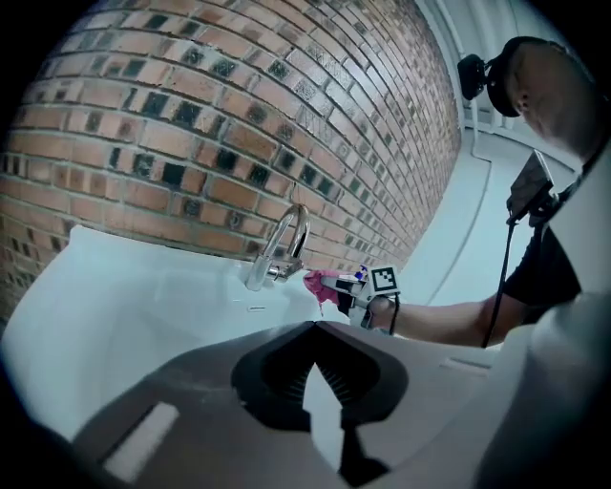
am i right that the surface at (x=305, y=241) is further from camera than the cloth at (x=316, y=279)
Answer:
No.
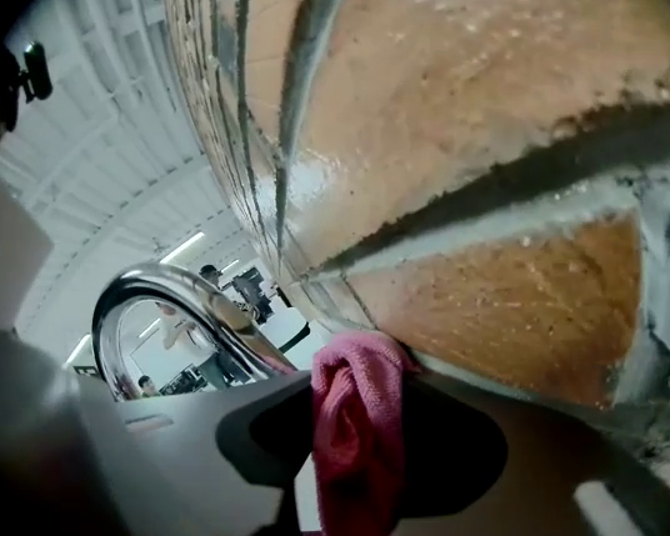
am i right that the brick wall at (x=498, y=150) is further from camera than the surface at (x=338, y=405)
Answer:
No.
